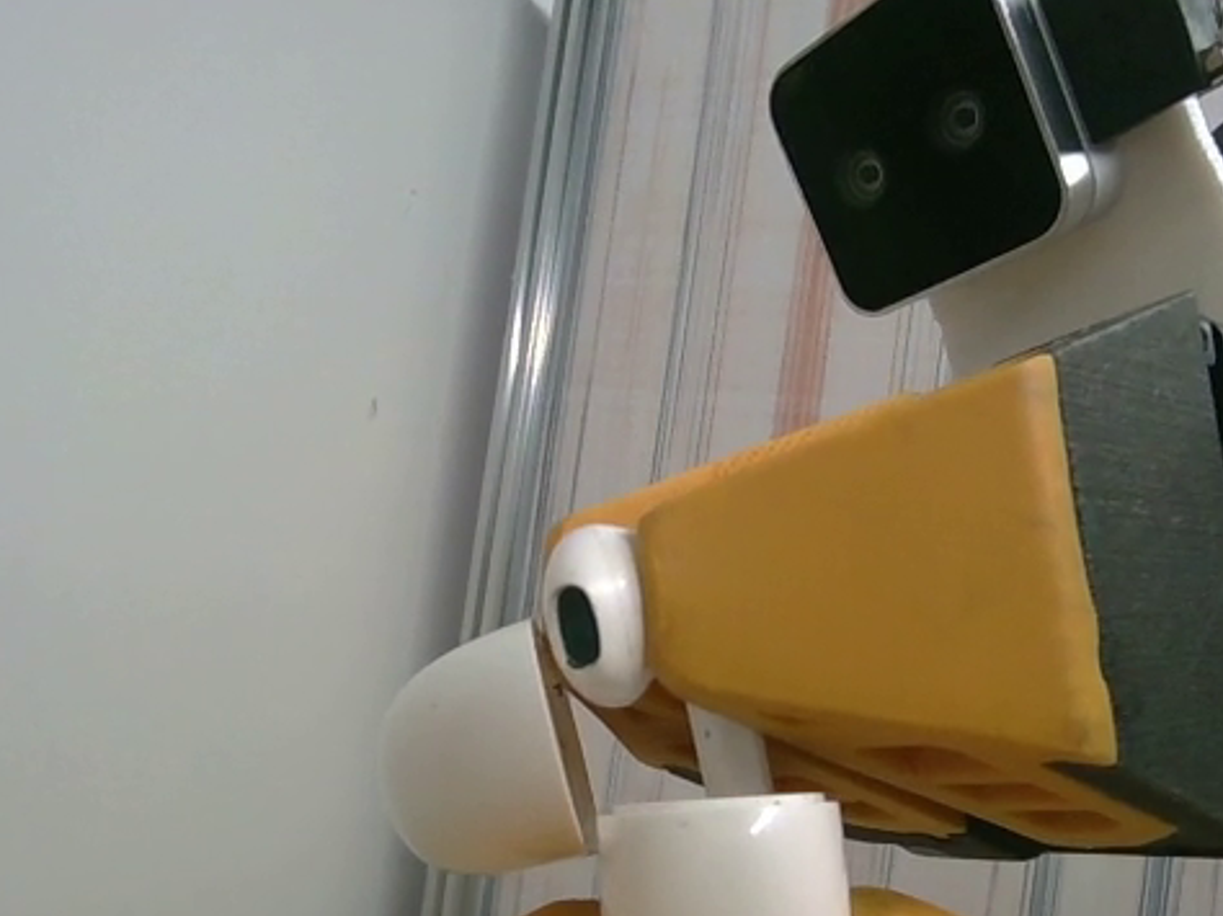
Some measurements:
How long is the white earbud at pixel 592,584 in reality?

1.6 centimetres

From where this photo was taken, how far away is the white earbud at pixel 592,584?

8.6 centimetres

